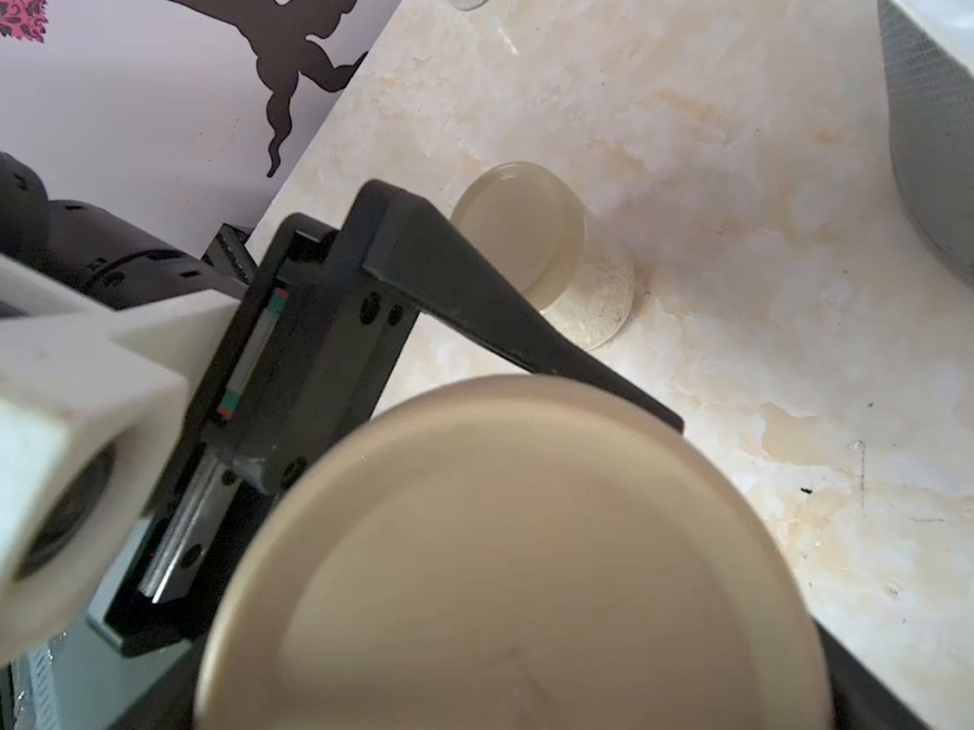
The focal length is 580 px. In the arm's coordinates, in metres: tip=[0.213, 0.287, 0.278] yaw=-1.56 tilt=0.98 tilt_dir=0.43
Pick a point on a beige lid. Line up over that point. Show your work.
Beige lid: at (514, 658)
Where the gripper would land: (518, 652)
Offset right in the picture ≈ 0.012 m
Offset up in the picture ≈ 0.002 m
Picture right, in the arm's axes = (cos(yaw), sin(yaw)) = (cos(-1.56), sin(-1.56)) = (0.011, -1.000)
Picture up, in the arm's axes = (-sin(yaw), cos(yaw)) = (1.000, 0.011)
Move = offset right × picture right + offset up × picture up = 0.012 × (0.011, -1.000) + 0.002 × (1.000, 0.011) = (0.002, -0.012) m
Target = tip + move = (0.213, 0.287) + (0.002, -0.012) = (0.215, 0.275) m
Length of the move = √(0.002² + (-0.012)²) = 0.012 m
Lined up already (within 0.02 m)? 0.012 < 0.02, so yes
